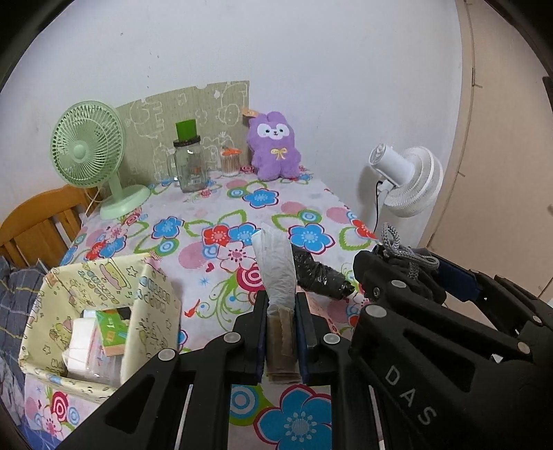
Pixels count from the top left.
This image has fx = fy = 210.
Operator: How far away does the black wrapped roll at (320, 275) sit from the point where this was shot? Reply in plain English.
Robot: About 268 mm.
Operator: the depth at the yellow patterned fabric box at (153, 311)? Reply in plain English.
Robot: Maybe 170 mm.
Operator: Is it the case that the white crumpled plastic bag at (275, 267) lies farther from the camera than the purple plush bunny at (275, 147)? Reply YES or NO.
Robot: NO.
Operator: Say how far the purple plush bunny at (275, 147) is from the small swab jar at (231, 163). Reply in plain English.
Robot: approx 134 mm
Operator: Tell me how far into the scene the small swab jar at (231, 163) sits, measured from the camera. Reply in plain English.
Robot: The depth is 561 mm.
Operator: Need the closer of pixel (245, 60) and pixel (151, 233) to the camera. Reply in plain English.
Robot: Going with pixel (151, 233).
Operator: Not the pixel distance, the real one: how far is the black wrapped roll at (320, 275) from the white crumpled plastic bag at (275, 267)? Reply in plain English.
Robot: 168 mm or so.
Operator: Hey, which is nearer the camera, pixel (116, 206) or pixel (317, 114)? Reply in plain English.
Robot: Pixel (116, 206) is closest.
